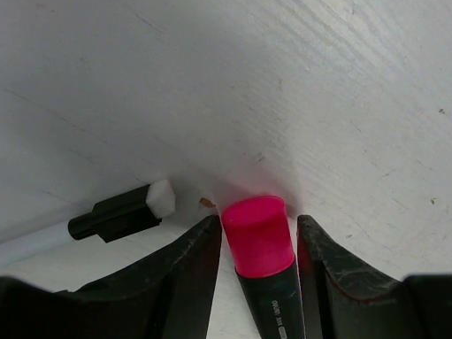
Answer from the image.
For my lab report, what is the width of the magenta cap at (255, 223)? 2.5 cm.
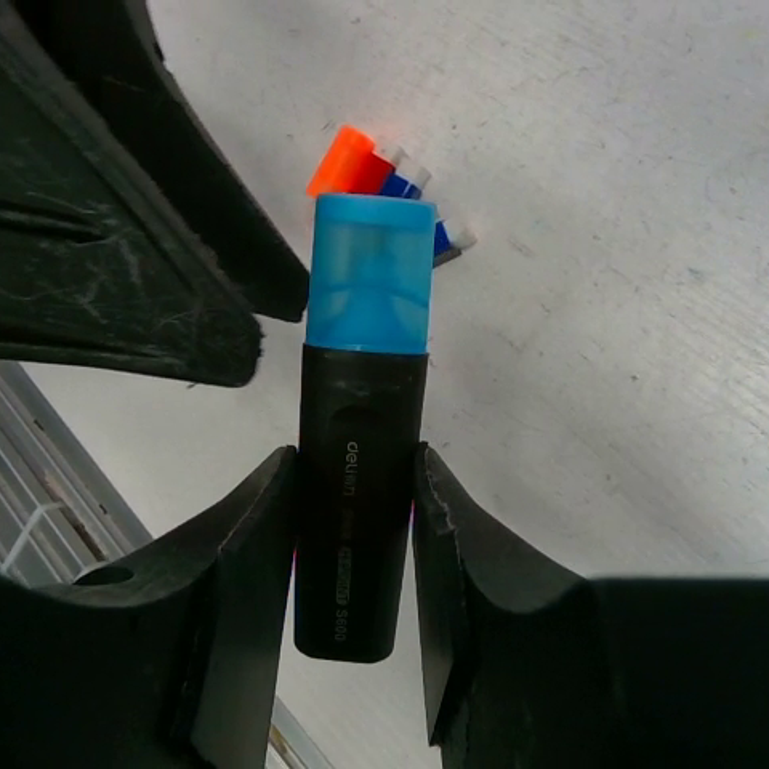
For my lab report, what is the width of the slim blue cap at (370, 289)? 2.6 cm.
